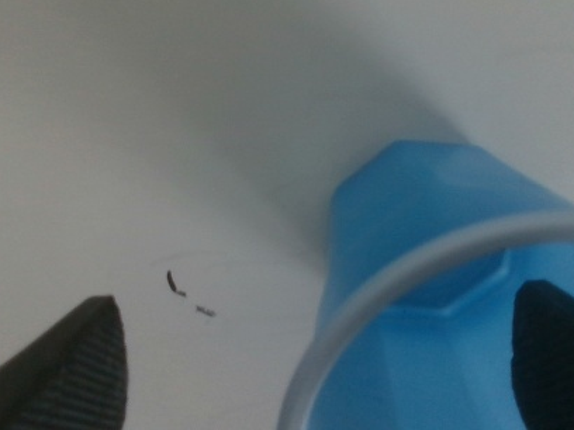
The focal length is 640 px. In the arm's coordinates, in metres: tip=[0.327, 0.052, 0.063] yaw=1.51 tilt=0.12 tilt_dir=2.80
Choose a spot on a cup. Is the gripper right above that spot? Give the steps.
Cup: at (417, 228)
Spot straight below the gripper: (315, 241)
Offset right in the picture: about 0.026 m
Offset up in the picture: about 0.004 m
Picture right, in the arm's axes = (cos(yaw), sin(yaw)) = (cos(1.51), sin(1.51)) = (0.061, 0.998)
Picture up, in the arm's axes = (-sin(yaw), cos(yaw)) = (-0.998, 0.061)
Move = offset right * picture right + offset up * picture up = 0.026 * (0.061, 0.998) + 0.004 * (-0.998, 0.061) = (-0.002, 0.026) m
New position = tip + move = (0.327, 0.052) + (-0.002, 0.026) = (0.325, 0.078) m
Length of the move = sqrt((-0.002)^2 + 0.026^2) = 0.026 m
Lined up (within 0.02 m)? 0.026 >= 0.02, so no
